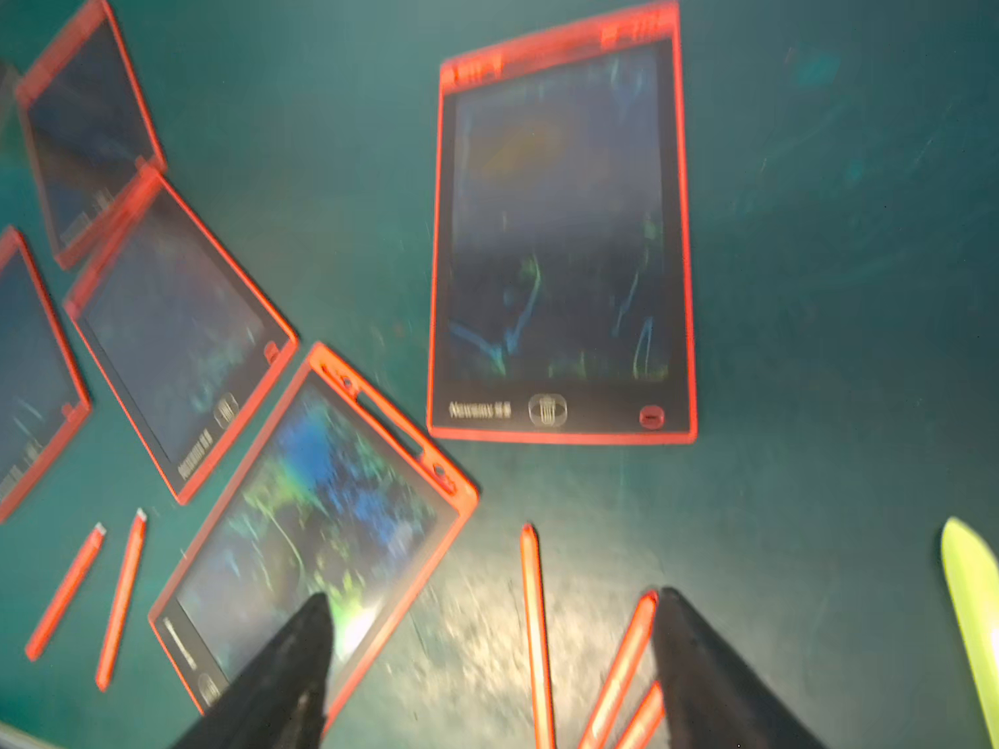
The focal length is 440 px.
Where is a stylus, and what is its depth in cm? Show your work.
Position in the image: (75, 575)
Edge pixels: (28, 658), (102, 527)
Apparent size = sqrt((102 - 28)^2 + (658 - 527)^2) = 150 px
True size: about 12.1 cm
Distance from the camera = focal length * true size / apparent size = 440 * 12.1 / 150 = 35.5 cm
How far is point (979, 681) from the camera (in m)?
0.173
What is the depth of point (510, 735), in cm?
22.9
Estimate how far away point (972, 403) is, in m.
0.186
